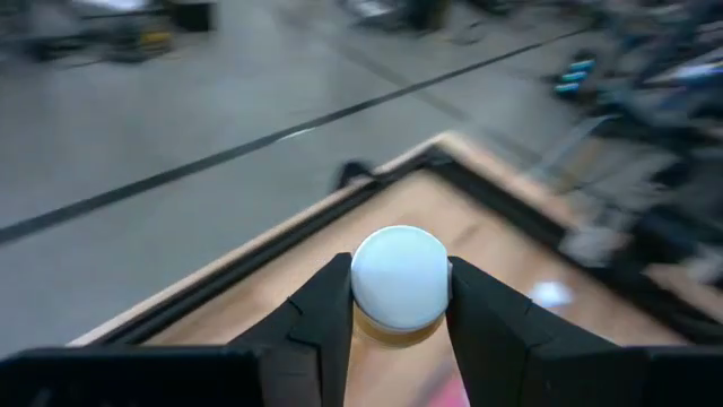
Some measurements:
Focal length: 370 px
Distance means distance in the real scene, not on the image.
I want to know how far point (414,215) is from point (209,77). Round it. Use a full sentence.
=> Point (414,215) and point (209,77) are 8 feet apart.
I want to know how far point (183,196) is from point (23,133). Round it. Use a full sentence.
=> Point (183,196) and point (23,133) are 3 feet apart.
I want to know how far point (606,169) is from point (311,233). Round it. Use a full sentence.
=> Point (606,169) and point (311,233) are 10 feet apart.
